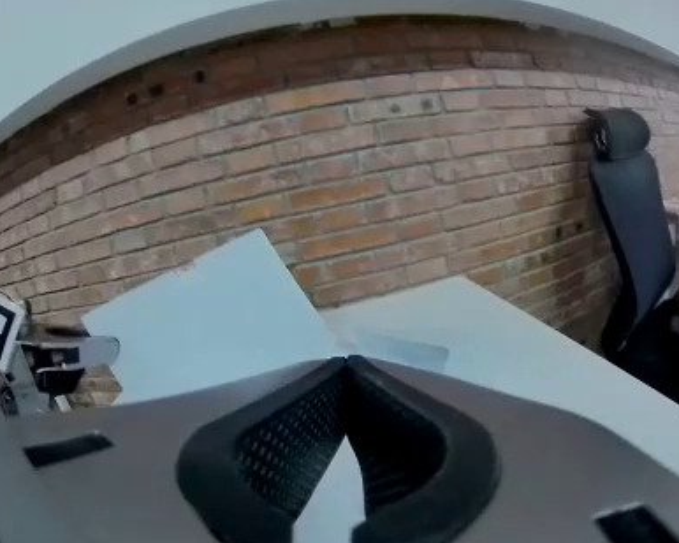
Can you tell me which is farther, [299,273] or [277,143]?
[299,273]

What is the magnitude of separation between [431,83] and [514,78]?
0.887ft

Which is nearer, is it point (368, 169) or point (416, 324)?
point (416, 324)

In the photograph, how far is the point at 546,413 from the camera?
0.063 metres

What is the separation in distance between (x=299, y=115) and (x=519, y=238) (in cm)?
67.3

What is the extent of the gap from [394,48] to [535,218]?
608 mm

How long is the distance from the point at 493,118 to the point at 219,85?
696 millimetres

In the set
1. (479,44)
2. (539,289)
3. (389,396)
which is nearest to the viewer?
(389,396)

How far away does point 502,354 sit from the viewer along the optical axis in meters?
0.365

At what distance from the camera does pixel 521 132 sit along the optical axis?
57.8 centimetres

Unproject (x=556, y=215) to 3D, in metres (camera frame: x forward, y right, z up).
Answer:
(0.654, 0.659, 0.152)

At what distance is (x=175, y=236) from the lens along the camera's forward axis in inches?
23.04

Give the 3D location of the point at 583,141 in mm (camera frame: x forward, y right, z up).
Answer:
(595, 783, 390)

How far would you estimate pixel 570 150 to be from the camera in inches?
23.66

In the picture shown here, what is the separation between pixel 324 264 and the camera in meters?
0.633

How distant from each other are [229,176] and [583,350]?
2.427ft

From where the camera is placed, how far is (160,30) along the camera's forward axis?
13.15 inches

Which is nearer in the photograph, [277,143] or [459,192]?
[277,143]

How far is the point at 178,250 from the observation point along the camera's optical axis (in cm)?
59.5

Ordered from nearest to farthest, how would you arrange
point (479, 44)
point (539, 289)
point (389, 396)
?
point (389, 396), point (479, 44), point (539, 289)

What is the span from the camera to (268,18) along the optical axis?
391 millimetres

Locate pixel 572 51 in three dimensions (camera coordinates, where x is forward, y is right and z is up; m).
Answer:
(0.505, 0.768, 0.690)

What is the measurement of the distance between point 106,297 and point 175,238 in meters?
0.296
